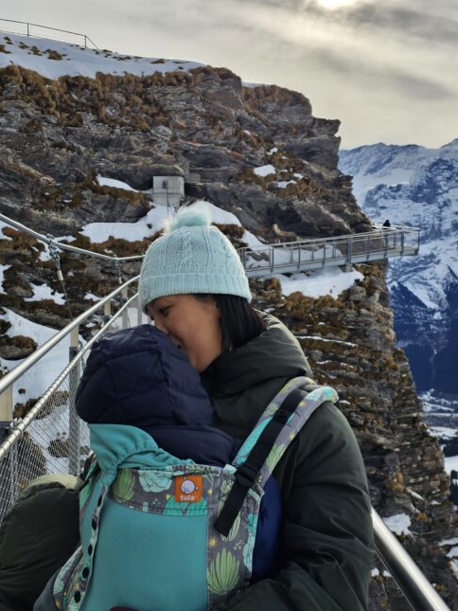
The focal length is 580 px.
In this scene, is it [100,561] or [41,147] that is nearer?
[100,561]

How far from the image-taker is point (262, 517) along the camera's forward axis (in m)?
1.18

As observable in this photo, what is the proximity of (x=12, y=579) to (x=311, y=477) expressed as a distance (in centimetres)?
90

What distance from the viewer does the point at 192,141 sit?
2856 cm

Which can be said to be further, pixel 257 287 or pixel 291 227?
pixel 291 227

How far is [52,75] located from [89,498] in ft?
92.7

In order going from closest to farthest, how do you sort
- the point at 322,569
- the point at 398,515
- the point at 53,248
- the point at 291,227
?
the point at 322,569, the point at 53,248, the point at 398,515, the point at 291,227

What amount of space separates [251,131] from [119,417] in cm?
3331

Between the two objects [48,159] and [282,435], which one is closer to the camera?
[282,435]

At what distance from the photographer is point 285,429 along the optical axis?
1.20 m

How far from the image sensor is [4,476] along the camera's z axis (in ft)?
8.54

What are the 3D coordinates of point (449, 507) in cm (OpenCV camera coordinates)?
(886, 816, 2421)

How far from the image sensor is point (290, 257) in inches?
954

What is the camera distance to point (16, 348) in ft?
45.3

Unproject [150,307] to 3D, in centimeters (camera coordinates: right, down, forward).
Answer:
(-21, 0, 155)

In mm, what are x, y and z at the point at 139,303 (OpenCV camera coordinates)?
(-234, -5, 1490)

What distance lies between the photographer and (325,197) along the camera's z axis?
30701 mm

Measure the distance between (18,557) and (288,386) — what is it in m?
0.89

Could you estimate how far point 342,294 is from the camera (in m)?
23.4

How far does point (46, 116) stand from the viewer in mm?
23707

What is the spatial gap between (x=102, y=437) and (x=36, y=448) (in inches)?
101

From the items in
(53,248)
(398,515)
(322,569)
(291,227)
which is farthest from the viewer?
(291,227)

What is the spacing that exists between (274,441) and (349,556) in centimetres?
26
